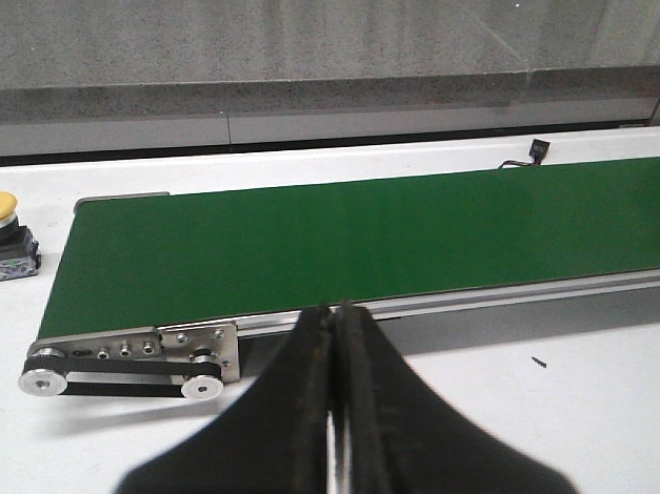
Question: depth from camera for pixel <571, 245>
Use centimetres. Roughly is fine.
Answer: It's roughly 43 centimetres from the lens.

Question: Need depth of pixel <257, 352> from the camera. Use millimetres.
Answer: Approximately 432 millimetres.

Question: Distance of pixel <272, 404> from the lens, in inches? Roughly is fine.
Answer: 3 inches, roughly.

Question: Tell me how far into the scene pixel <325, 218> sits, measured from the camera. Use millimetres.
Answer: Pixel <325, 218> sits about 450 millimetres away.

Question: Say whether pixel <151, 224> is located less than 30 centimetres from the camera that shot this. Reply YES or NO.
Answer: NO.

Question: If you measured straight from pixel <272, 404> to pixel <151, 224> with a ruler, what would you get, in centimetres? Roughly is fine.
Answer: Around 39 centimetres, point to point.

